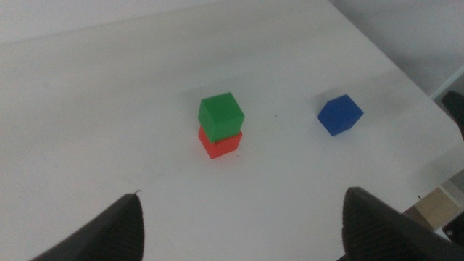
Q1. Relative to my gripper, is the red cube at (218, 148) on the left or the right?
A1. left

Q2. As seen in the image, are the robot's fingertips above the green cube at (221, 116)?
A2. no

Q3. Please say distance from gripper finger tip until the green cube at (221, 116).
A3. 35.5 cm

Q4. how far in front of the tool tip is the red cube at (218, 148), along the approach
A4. 36.8 cm

